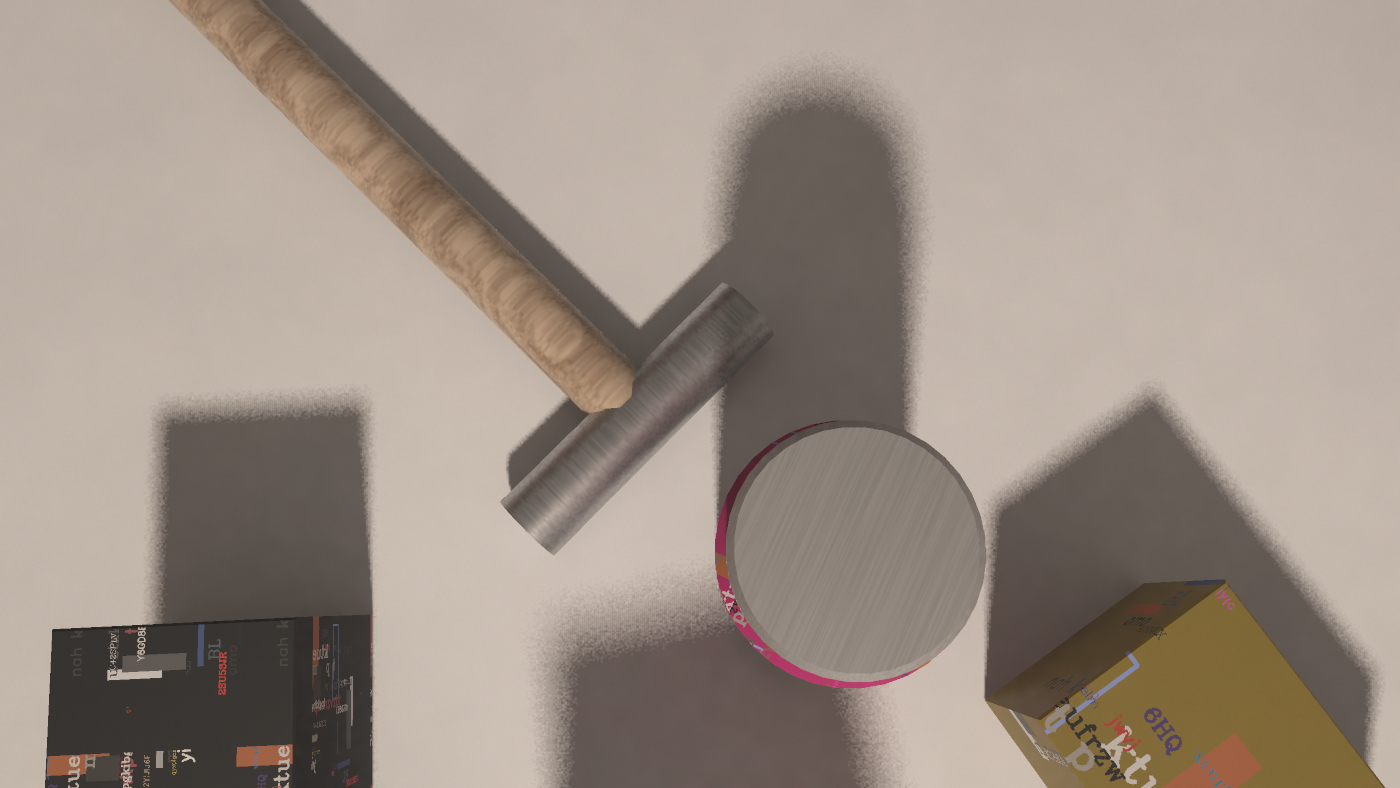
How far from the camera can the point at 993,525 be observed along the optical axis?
0.423 metres

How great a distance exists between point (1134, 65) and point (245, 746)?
0.391 meters

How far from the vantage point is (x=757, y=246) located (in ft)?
1.453

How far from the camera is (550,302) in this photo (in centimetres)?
41.6

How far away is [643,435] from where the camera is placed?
40.7 cm

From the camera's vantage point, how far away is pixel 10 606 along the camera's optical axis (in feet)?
1.391

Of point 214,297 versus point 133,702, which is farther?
point 214,297

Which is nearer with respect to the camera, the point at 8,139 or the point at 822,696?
the point at 822,696

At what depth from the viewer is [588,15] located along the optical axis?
0.460m

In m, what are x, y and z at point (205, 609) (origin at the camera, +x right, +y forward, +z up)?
(-0.177, 0.423, -0.077)

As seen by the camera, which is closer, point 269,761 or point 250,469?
point 269,761

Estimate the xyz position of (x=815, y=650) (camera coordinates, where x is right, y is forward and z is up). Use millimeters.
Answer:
(27, 279, -61)

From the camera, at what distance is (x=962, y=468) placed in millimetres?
427

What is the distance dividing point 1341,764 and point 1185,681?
0.049 metres

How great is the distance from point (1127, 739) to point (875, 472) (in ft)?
0.421

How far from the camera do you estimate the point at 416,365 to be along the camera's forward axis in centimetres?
43.7

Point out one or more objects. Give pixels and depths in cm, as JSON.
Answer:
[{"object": "jar", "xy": [850, 553], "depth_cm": 28.3}]

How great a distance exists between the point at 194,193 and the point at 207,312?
4.7 cm
